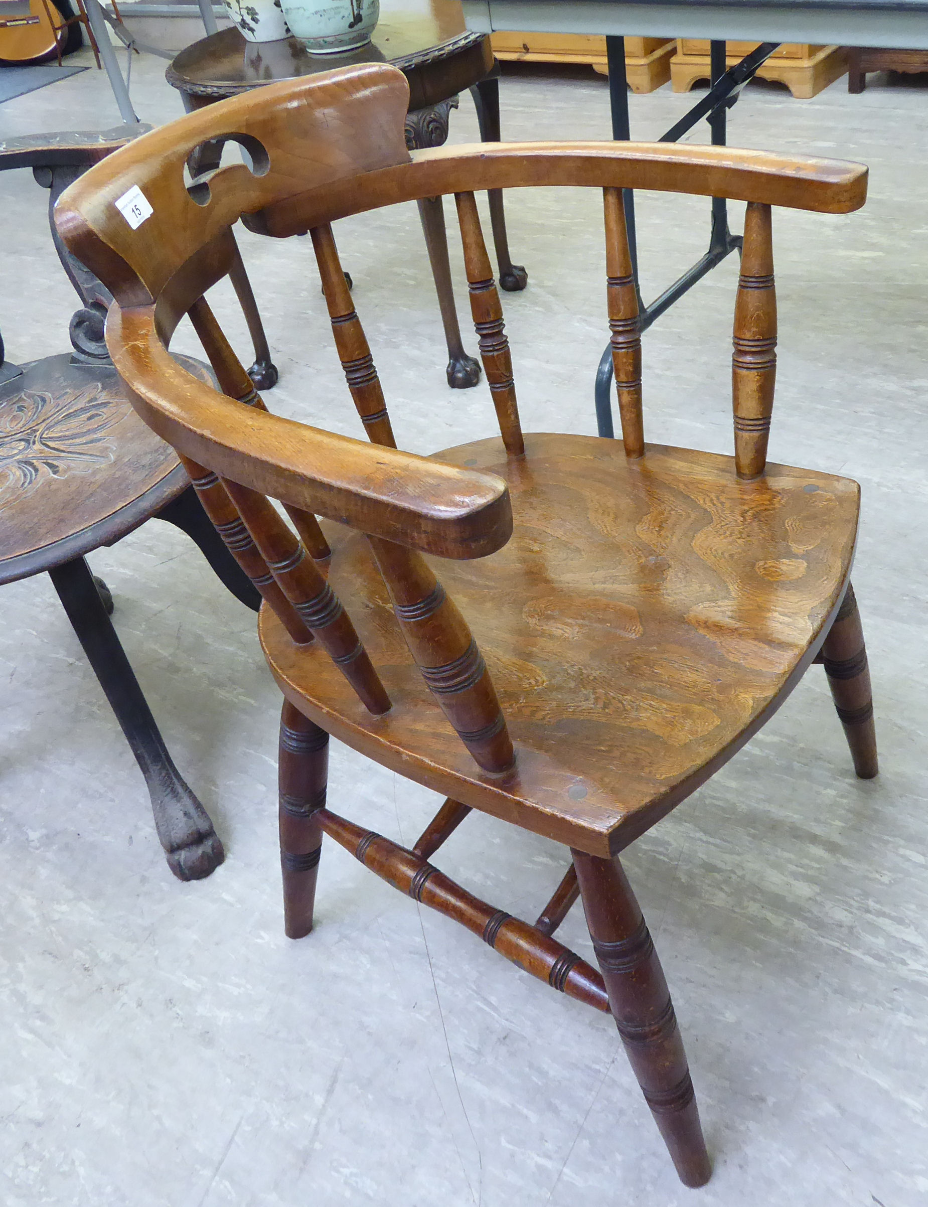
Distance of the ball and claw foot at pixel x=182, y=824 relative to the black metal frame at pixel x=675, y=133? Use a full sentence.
The real-world distance between the black metal frame at pixel x=675, y=133 and the ball and claw foot at pixel x=182, y=824 is approximately 3.3 ft.
